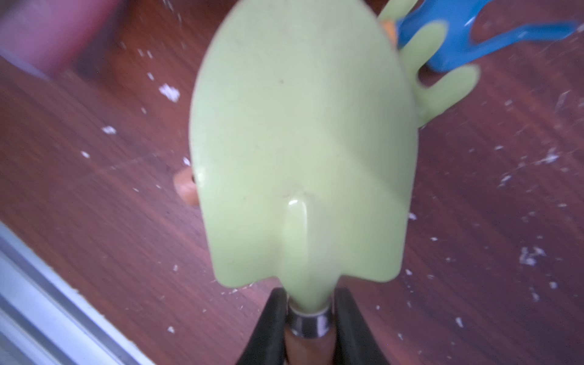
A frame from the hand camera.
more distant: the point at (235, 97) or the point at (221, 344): the point at (221, 344)
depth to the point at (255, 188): 68 millimeters
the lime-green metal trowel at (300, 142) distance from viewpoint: 66 millimeters
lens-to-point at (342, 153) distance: 68 millimeters
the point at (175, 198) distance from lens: 147 millimeters
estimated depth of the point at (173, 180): 147 millimeters
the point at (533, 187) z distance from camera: 153 millimeters
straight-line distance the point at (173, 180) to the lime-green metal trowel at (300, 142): 123 millimeters
